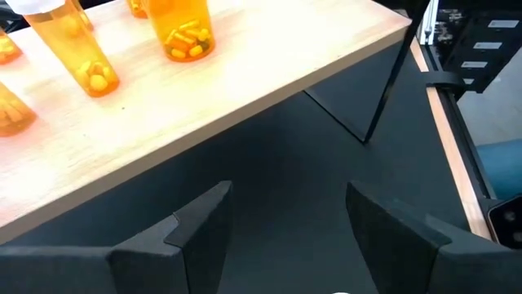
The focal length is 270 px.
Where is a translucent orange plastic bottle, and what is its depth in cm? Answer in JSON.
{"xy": [180, 16], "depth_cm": 16.9}
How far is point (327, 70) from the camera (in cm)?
18.5
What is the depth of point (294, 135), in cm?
33.1
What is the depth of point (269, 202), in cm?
28.1
